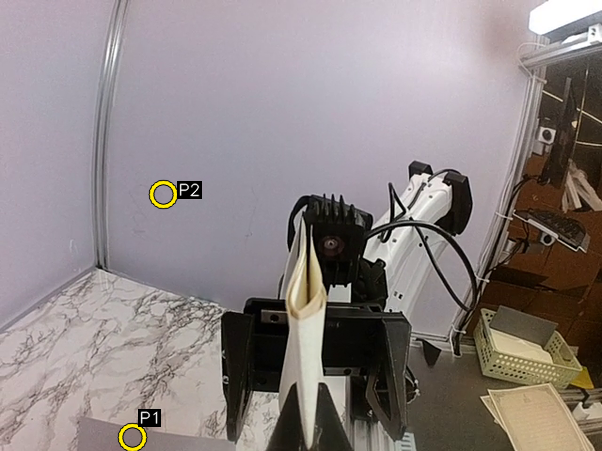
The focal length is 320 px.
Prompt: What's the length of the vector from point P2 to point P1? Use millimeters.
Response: 579

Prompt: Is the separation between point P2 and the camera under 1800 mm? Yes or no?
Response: Yes

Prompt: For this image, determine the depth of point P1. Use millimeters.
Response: 312

